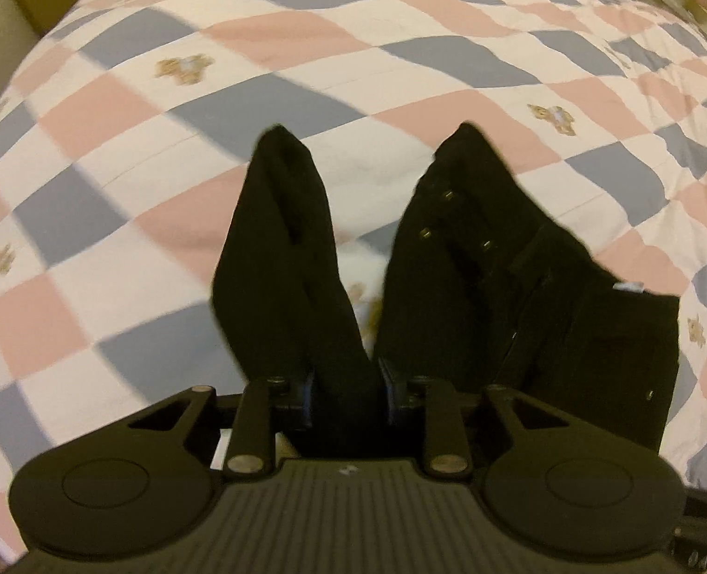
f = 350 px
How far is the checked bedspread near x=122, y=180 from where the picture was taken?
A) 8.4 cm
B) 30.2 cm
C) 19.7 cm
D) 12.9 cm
B
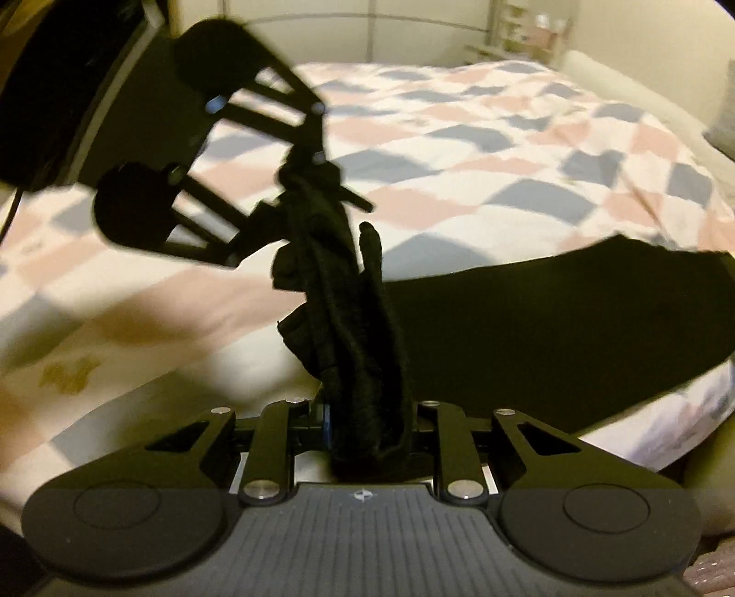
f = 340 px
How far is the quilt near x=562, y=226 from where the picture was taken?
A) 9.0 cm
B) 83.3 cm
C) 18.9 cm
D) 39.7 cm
D
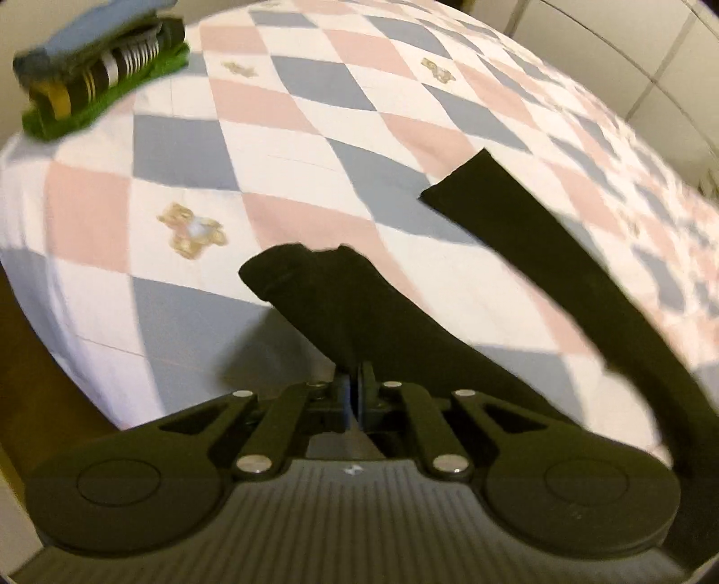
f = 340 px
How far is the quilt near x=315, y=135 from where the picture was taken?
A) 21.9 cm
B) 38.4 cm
B
